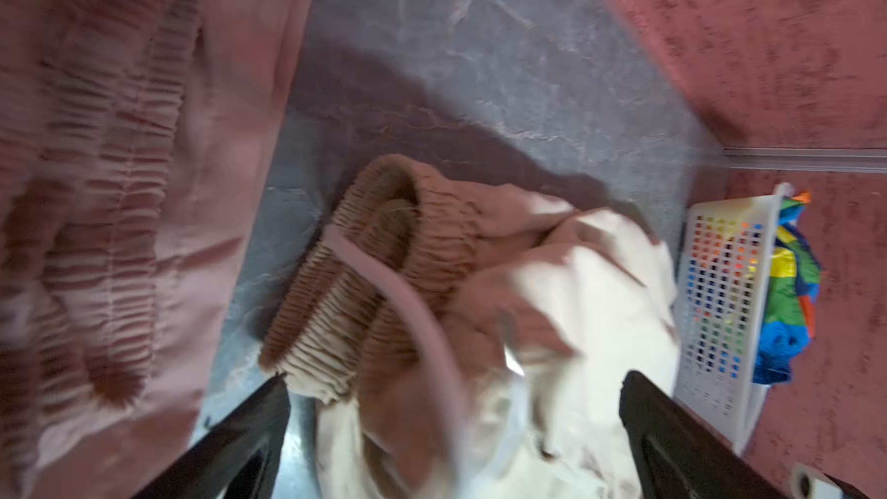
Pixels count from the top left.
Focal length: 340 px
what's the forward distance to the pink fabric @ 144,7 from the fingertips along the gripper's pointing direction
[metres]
0.047 metres more.
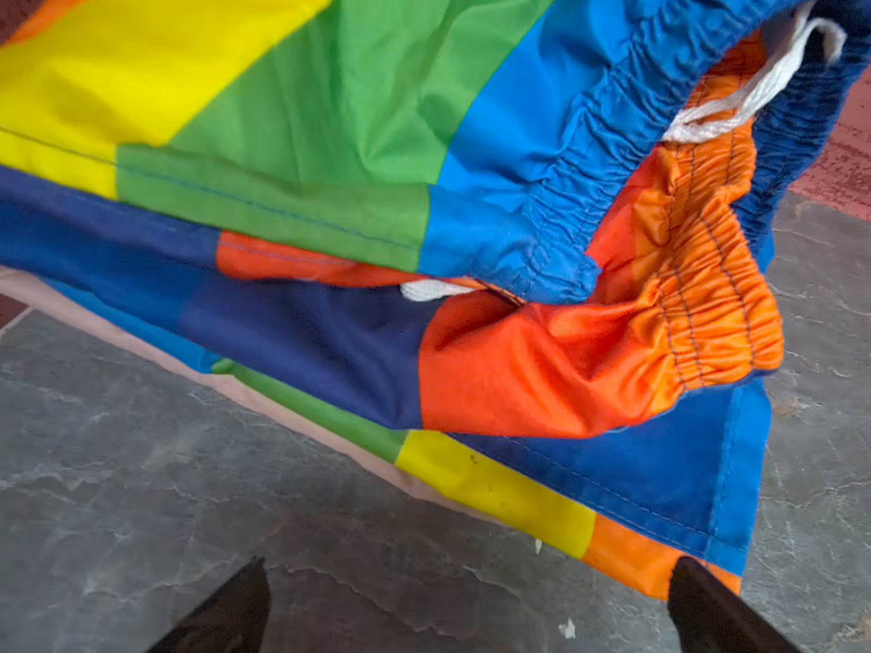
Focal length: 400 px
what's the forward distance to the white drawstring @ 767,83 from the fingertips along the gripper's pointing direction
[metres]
0.090 metres more.
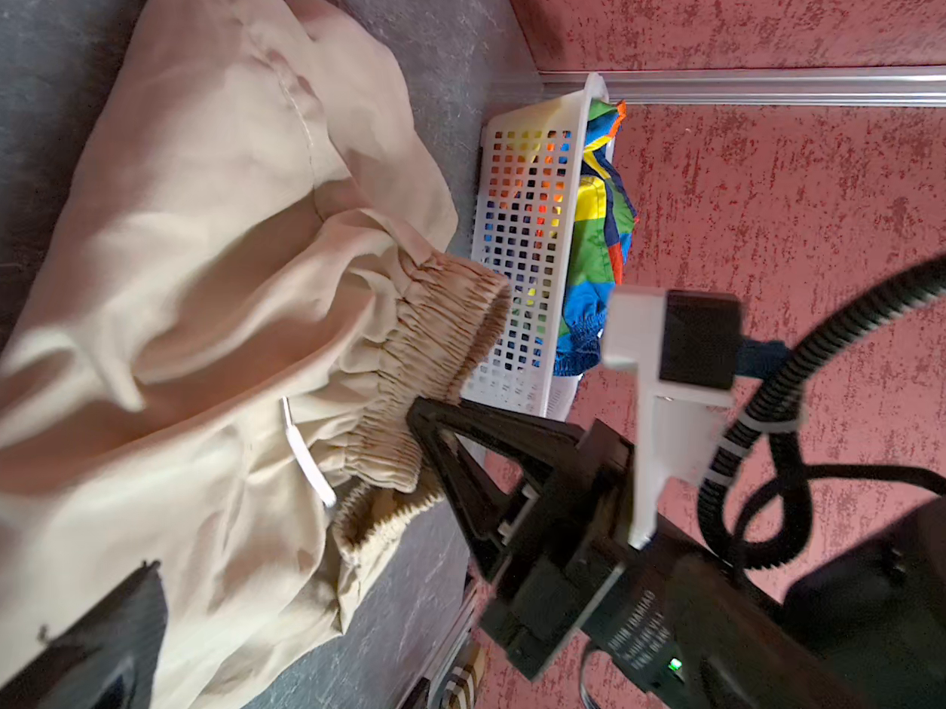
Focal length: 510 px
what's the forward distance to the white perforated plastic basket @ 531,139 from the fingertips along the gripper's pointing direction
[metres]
0.422 metres more.
